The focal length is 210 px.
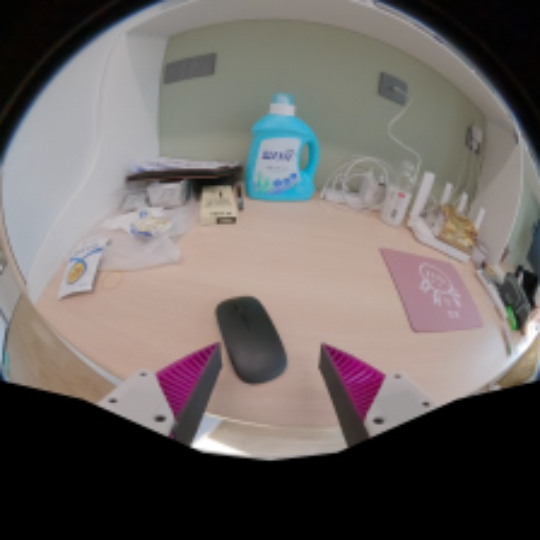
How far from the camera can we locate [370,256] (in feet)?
1.239

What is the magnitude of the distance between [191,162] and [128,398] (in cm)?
63.0

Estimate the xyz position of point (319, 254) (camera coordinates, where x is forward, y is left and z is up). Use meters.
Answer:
(0.366, -0.087, 0.027)

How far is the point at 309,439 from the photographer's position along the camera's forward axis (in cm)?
68.4

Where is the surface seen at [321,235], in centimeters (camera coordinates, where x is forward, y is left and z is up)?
(41.5, -10.4, 6.9)

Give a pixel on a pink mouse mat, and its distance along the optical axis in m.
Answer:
[432,285], 0.329 m

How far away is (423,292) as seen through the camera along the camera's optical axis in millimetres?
312

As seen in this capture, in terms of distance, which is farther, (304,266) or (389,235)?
(389,235)

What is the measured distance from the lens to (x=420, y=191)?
0.419 meters

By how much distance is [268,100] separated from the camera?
0.437m

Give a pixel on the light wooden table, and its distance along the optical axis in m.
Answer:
(314, 261), 0.348 m

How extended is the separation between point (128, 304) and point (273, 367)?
0.211 metres

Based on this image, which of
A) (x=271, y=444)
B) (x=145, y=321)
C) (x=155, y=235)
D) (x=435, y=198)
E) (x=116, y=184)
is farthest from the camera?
(x=271, y=444)

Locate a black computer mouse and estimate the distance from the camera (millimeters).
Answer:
[249,336], 204 millimeters

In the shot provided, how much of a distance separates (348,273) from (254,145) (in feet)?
1.142

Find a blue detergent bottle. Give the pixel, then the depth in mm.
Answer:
(283, 155), 433 mm

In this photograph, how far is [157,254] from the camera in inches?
11.96

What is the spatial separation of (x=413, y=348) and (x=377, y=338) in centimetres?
6.4

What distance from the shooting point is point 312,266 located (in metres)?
0.339

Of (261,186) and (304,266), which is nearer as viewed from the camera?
(304,266)

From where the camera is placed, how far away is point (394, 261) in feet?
1.223
